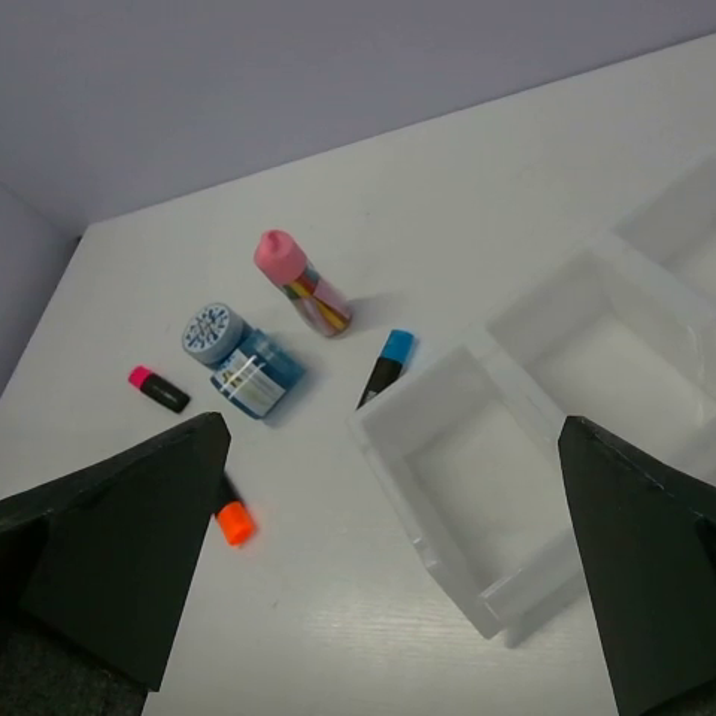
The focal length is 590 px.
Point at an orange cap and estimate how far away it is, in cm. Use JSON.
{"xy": [236, 521], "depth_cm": 53.2}
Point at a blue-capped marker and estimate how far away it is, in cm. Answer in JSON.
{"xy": [385, 364], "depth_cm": 54.9}
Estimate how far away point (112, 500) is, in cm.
9.6
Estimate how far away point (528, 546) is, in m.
0.425
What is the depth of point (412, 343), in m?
0.568
